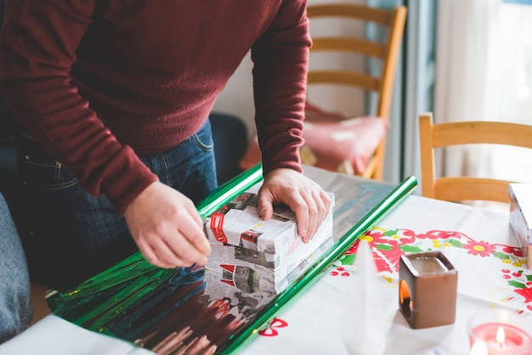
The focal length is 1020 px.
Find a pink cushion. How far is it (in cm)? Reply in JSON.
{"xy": [333, 139], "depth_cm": 306.1}
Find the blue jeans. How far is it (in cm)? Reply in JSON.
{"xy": [92, 218], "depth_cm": 193.6}
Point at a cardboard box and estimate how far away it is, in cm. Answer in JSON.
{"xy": [260, 245], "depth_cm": 164.8}
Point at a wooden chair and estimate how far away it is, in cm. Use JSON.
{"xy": [349, 129], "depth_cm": 313.3}
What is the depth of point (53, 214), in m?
1.953
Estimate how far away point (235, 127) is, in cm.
365.6
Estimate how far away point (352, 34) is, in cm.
340.4
